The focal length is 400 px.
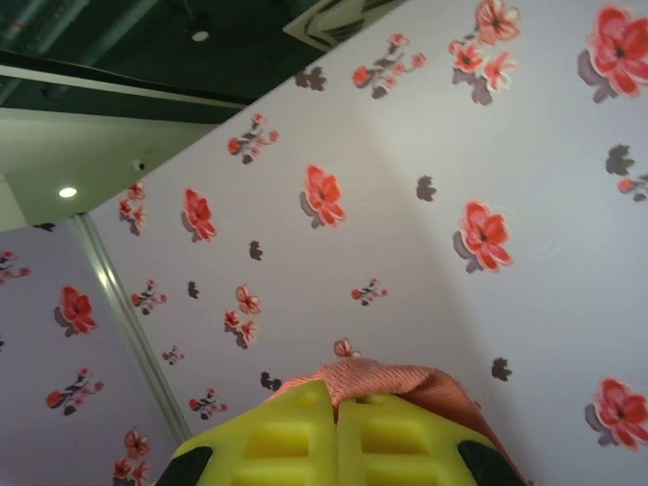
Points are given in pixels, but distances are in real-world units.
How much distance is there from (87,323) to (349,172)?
2.319 ft

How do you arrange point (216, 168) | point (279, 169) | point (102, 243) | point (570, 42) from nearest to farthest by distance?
point (570, 42) → point (279, 169) → point (216, 168) → point (102, 243)

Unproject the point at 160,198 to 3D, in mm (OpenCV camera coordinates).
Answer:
(-365, -99, 888)

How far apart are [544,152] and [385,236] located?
27.5cm

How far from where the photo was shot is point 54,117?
1.16 meters

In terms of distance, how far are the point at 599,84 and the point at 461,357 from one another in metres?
0.46

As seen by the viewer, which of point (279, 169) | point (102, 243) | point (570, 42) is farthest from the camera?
point (102, 243)

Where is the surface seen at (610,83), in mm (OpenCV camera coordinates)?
(384, -214, 523)

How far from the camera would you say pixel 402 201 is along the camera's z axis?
671 mm

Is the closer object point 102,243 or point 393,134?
point 393,134

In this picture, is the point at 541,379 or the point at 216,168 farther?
the point at 216,168

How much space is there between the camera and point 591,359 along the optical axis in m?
0.60

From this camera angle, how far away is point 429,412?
7.3 cm

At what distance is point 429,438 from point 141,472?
1061mm

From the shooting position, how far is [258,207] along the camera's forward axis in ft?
2.59

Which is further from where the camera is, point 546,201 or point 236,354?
point 236,354

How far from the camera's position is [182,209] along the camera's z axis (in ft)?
2.85

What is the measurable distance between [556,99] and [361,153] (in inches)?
11.73

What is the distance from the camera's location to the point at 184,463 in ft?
0.20

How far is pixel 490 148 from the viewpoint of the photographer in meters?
0.60

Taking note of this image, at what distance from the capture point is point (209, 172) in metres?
0.82

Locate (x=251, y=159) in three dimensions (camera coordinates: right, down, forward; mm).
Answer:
(-141, -162, 774)

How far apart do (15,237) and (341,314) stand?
2.378ft
